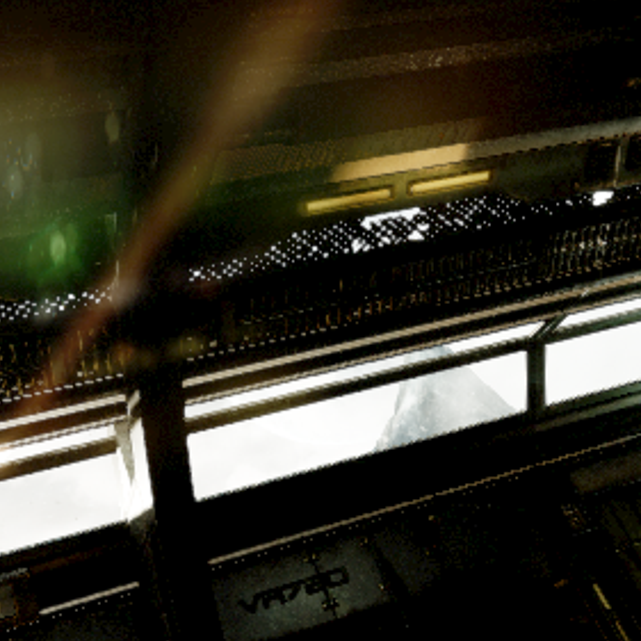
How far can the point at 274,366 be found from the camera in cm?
515

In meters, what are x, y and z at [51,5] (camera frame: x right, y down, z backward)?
(-1.10, -1.29, -2.81)

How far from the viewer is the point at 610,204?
5.98 m

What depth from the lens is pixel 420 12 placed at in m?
4.16

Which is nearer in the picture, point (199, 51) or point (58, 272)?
point (199, 51)

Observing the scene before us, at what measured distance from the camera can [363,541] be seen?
6373 mm

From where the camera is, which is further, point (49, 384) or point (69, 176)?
point (49, 384)

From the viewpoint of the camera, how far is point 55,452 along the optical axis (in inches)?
195

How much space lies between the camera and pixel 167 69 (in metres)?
2.55

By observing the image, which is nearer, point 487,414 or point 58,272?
point 58,272

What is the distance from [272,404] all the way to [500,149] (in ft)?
7.97

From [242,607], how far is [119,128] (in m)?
3.97

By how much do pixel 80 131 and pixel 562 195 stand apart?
362 cm

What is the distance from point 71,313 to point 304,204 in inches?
63.2

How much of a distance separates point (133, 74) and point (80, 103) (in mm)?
806

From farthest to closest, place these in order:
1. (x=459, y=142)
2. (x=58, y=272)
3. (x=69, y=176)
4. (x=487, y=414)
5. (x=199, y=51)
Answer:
(x=487, y=414) > (x=459, y=142) > (x=58, y=272) > (x=69, y=176) > (x=199, y=51)

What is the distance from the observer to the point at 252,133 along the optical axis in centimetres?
380

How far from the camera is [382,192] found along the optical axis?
4.92 metres

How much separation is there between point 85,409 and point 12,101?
6.66ft

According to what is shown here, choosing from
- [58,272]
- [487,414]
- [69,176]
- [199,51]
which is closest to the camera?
[199,51]

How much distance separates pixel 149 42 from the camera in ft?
8.64

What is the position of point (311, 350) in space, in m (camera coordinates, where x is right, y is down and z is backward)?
(-0.10, 0.19, -5.17)

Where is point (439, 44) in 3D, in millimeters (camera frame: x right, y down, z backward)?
(575, -1459, -4073)
